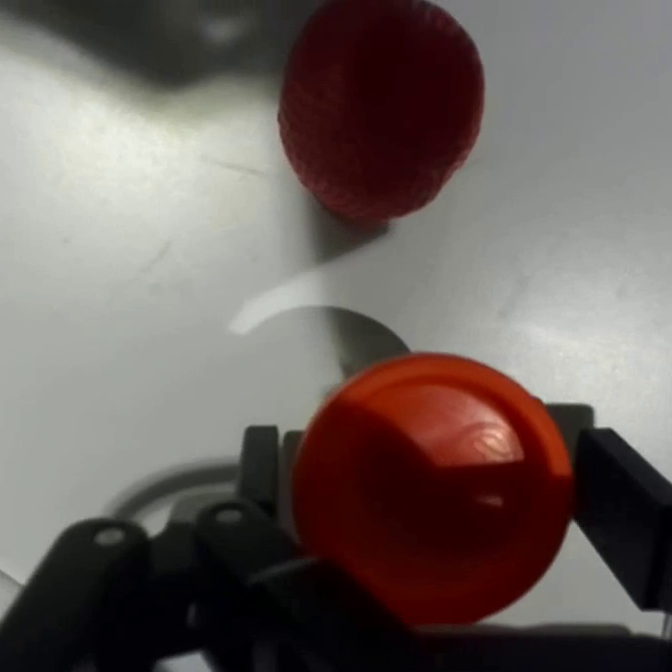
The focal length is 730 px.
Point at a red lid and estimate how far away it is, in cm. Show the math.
Position in the image: (431, 470)
Edges: (326, 403), (548, 565)
Span in the image = √((548 − 326)² + (565 − 403)²) = 275 px
True span ≈ 5.0 cm
Depth = focal length × true span ÷ span in the image = 730 × 5.0 ÷ 275 = 13.3 cm
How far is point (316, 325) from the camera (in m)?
0.185
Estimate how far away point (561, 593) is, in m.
0.191
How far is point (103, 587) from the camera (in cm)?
10.1
